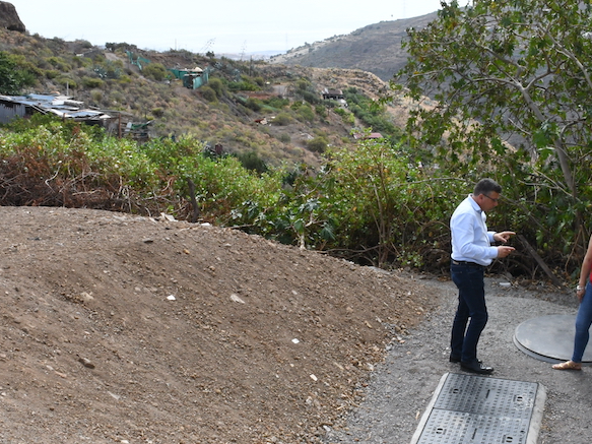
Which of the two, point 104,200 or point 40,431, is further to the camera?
point 104,200

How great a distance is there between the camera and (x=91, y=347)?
456 cm

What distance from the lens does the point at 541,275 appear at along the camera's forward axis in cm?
817

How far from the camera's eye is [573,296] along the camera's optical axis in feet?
24.6

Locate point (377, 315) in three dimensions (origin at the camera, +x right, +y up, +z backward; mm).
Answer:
(732, -841, -6580)

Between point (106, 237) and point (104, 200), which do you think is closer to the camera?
point (106, 237)

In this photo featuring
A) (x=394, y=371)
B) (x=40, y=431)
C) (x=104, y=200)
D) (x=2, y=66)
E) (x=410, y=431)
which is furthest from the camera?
(x=2, y=66)

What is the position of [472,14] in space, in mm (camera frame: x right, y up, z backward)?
(1923, 2253, -7961)

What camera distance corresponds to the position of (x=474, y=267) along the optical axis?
17.4ft

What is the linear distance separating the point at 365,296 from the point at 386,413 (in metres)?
1.90

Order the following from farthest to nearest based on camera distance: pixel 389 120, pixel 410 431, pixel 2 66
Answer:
1. pixel 389 120
2. pixel 2 66
3. pixel 410 431

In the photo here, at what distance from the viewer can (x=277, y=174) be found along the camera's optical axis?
1028 cm

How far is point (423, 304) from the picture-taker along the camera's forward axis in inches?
280

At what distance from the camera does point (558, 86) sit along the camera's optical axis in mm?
7572

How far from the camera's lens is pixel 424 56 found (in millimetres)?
8282

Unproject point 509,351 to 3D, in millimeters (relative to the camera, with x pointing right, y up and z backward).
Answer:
(1780, -1077, -5999)

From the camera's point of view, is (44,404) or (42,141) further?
(42,141)

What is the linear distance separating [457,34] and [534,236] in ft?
8.08

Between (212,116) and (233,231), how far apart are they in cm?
4450

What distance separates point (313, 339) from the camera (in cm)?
576

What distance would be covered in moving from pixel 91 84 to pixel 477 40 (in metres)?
42.9

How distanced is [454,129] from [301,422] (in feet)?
15.7

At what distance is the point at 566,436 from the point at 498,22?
489cm
